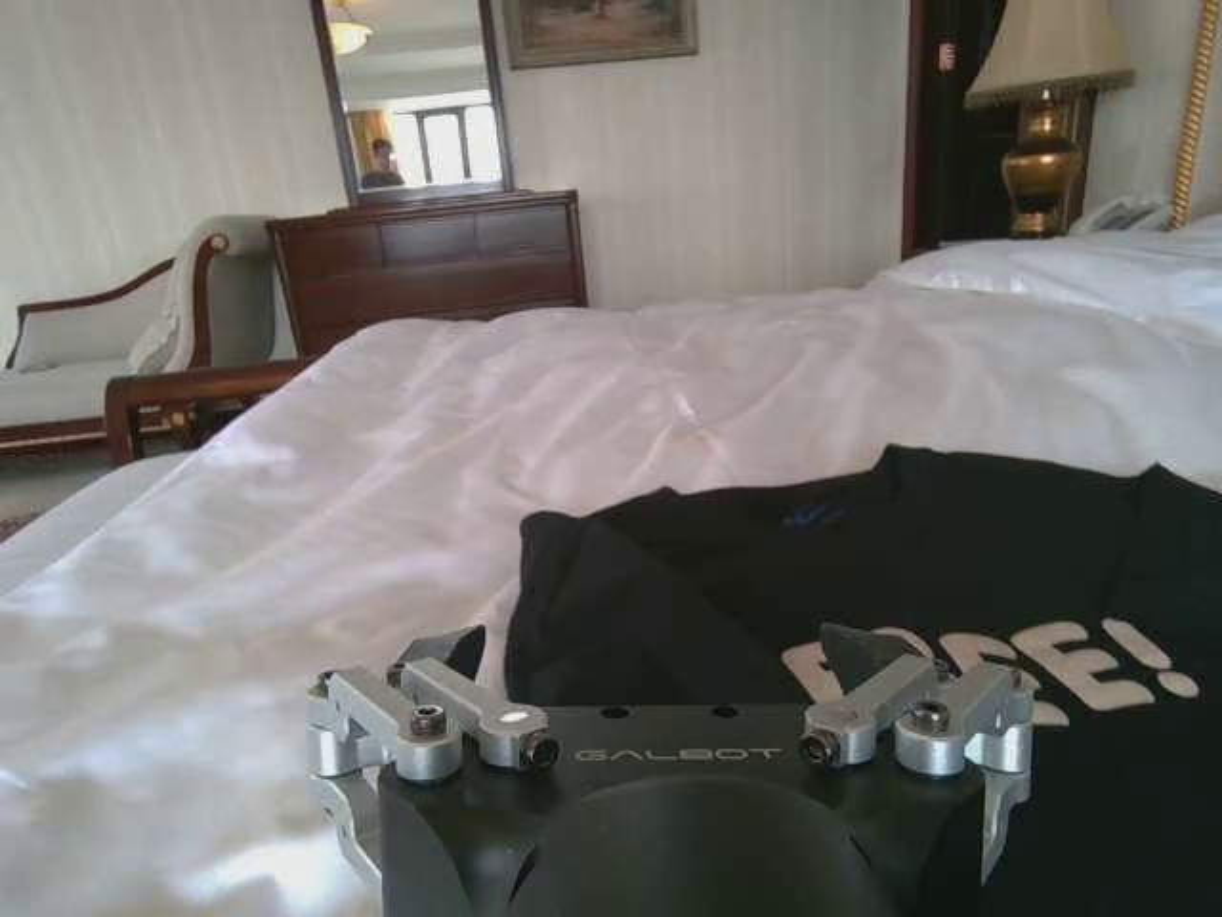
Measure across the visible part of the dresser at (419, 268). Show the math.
Actual size ≈ 113.8 cm
Edges: (285, 289), (579, 245)
Size in the image = √((579 - 285)² + (289 - 245)²) = 297 px
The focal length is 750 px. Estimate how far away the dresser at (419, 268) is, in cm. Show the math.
Distance = focal length × actual size / size in the image = 750 × 113.8 / 297 = 287.4 cm
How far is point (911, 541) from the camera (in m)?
0.44
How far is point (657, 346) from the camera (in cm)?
104.4
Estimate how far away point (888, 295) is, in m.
1.35
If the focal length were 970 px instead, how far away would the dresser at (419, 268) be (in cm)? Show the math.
Distance = focal length × actual size / size in the image = 970 × 113.8 / 297 = 371.7 cm
